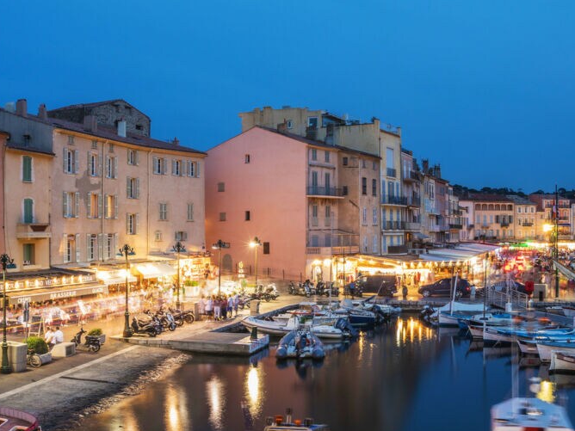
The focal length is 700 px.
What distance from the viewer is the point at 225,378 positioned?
2773 cm

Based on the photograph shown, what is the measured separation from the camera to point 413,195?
3112 inches

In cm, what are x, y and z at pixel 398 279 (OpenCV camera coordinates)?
(967, 563, 6335)

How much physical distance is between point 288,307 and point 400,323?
7381mm

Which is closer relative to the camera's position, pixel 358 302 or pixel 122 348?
pixel 122 348

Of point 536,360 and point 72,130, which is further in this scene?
point 72,130

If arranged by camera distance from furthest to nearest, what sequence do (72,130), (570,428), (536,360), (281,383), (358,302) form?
(358,302) → (72,130) → (536,360) → (281,383) → (570,428)

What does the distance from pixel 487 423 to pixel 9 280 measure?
23.3 meters

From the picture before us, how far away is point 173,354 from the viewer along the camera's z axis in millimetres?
31408

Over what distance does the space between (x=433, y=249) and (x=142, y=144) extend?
36.0 meters

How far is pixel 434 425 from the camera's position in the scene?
77.2ft

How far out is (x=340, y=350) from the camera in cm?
3652

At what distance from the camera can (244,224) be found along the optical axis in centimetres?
6177

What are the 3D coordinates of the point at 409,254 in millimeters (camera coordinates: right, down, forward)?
(11115, 3578, 66267)

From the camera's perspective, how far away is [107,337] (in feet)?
110

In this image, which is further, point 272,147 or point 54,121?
point 272,147

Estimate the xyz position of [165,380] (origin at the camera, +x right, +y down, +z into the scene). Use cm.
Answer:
(-467, 635, 2653)

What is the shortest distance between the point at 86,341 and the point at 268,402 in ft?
32.3

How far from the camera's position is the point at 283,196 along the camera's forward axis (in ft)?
197

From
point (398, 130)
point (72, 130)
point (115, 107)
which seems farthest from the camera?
point (398, 130)

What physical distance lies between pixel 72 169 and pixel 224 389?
21536 mm

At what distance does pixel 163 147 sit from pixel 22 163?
1516 centimetres

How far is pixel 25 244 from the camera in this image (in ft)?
125
